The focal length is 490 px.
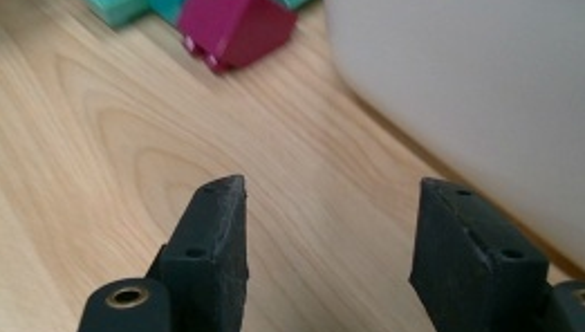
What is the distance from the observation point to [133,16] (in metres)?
0.228

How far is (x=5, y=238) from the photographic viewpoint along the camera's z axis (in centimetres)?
15.6

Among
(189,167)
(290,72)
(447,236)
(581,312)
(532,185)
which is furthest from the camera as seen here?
(290,72)

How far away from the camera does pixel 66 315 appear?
137 millimetres

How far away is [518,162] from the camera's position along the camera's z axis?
0.406 ft

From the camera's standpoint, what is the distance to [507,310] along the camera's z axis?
73 millimetres

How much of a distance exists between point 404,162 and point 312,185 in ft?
0.104

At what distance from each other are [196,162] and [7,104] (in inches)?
3.57

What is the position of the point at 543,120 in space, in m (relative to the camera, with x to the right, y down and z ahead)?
(0.057, -0.010, 0.112)

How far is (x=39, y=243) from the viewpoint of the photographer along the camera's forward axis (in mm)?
154

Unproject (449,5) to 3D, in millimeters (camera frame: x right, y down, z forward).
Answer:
(37, -37, 117)

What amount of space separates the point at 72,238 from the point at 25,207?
0.025 meters

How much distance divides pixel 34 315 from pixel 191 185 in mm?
61

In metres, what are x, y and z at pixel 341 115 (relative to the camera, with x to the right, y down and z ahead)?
(0.018, -0.018, 0.180)

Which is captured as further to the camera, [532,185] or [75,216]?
[75,216]

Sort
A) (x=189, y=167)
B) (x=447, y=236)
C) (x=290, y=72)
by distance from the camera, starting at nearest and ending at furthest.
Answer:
(x=447, y=236)
(x=189, y=167)
(x=290, y=72)

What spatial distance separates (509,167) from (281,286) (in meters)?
0.070

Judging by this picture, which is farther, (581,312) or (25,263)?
(25,263)

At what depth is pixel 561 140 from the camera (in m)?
0.110

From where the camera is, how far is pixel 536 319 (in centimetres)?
7.3

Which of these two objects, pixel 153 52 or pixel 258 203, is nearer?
pixel 258 203

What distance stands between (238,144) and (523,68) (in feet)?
0.319

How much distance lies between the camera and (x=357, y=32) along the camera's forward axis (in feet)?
0.499
